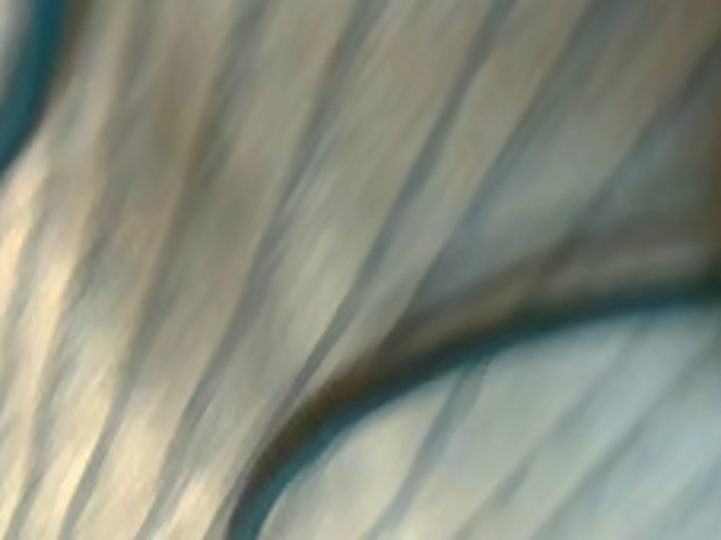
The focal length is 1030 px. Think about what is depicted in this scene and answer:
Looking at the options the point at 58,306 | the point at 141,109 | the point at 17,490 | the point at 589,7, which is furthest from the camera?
the point at 17,490

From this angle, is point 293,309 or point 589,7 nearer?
point 589,7

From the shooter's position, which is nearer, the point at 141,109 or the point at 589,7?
the point at 589,7

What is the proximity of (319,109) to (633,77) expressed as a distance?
33 mm

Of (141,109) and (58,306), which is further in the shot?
(58,306)

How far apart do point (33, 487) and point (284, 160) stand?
0.266 ft

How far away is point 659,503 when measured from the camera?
126 millimetres

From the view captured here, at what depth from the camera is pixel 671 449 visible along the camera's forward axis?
0.121 m

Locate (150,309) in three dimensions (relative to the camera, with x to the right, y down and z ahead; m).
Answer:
(-0.028, 0.005, 0.135)

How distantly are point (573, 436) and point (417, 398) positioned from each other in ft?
0.064

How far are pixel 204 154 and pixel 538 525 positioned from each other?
0.064 meters

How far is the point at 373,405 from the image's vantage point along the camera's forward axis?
132 mm

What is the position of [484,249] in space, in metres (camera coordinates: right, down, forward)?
(0.014, -0.002, 0.115)

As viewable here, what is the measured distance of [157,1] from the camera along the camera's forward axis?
111 mm

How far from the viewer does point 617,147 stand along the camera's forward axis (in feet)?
0.341

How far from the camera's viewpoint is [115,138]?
12.2 cm

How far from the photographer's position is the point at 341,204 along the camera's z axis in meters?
0.118

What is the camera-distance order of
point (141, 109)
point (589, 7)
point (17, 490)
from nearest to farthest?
point (589, 7) < point (141, 109) < point (17, 490)

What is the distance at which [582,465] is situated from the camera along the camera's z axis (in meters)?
0.126

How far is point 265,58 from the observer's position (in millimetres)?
111

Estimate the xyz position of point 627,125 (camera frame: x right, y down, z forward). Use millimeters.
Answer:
(26, -14, 102)

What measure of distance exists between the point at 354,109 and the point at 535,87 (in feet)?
0.063
